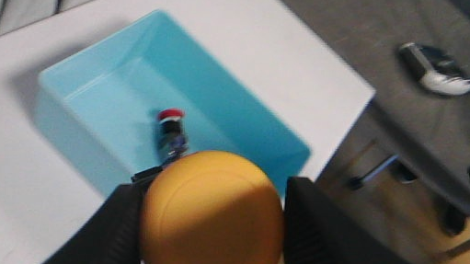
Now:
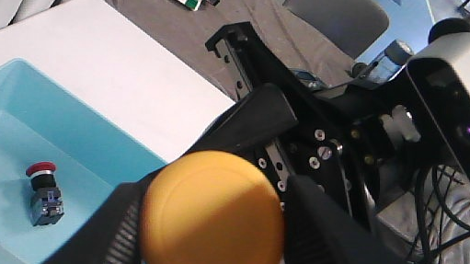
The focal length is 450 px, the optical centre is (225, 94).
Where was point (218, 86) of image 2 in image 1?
[341, 55]
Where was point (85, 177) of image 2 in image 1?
[208, 129]
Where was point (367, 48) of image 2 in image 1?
out of view
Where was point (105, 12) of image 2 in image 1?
out of view
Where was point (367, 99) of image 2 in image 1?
moved
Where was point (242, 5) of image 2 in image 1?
out of view
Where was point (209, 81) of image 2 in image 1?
[331, 49]
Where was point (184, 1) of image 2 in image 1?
out of view
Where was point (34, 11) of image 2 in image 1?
out of view
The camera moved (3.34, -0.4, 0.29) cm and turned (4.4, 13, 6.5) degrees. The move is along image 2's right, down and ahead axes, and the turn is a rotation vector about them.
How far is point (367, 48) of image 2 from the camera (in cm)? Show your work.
Match in image 1: out of view, so can't triangulate
Depth by eye ≈ 198.0 cm
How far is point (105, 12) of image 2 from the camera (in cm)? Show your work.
Match in image 1: out of view, so can't triangulate
Depth by eye ≈ 103.5 cm
